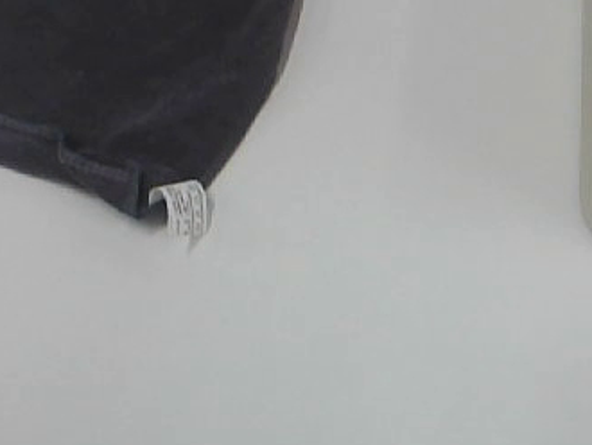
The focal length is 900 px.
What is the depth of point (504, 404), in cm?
37.1
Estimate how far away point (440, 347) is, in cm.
38.1
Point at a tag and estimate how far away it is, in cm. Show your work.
Location: (187, 200)
Endpoints: (170, 184), (202, 236)
Apparent size = sqrt((202 - 170)^2 + (236 - 184)^2) = 61 px
True size ≈ 2.6 cm
Distance from the camera = focal length * true size / apparent size = 900 * 2.6 / 61 = 38.4 cm
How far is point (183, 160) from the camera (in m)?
0.412
